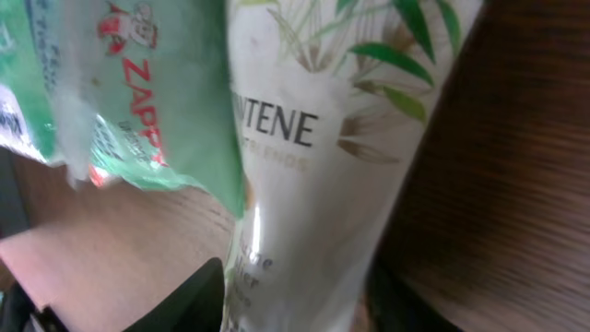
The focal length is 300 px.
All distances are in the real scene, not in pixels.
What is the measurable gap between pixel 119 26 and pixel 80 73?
0.019 meters

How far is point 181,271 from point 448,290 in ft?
0.484

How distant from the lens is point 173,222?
0.169 meters

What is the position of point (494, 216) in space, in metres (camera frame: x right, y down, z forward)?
(0.051, 0.013, 0.075)

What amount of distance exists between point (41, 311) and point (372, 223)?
0.594m

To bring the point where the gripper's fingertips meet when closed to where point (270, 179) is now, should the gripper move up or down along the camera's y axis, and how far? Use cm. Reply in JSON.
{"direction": "up", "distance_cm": 3.2}

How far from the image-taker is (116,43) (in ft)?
0.239

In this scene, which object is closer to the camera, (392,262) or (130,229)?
(392,262)

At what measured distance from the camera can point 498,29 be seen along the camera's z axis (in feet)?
0.216

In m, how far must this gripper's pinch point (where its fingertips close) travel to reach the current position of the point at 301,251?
0.030

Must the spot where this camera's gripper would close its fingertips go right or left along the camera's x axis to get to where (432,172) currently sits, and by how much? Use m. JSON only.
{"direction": "right", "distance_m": 0.039}

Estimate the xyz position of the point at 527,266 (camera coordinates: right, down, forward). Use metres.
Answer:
(0.059, 0.025, 0.074)

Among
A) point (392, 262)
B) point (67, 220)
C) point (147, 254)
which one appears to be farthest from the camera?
point (67, 220)

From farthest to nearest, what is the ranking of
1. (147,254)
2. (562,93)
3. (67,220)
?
(67,220)
(147,254)
(562,93)

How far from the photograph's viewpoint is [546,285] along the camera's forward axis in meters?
0.073

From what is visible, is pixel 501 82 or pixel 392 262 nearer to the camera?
pixel 501 82

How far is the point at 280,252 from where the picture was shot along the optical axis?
0.230 ft

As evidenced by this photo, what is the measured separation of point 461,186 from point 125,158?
94 mm

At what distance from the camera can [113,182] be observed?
0.655ft

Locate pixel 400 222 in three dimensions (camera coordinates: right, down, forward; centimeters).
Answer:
(3.3, 1.8, 9.1)

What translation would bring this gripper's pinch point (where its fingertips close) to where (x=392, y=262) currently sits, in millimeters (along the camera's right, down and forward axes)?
(32, -4, 1)

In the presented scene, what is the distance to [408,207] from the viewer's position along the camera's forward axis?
0.289 ft

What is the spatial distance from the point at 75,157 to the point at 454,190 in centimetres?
11.7

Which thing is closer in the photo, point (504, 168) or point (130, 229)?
point (504, 168)

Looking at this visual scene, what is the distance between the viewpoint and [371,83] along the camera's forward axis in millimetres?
57

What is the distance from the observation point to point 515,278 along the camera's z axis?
7.6cm

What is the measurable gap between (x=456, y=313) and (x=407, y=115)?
2.58 inches
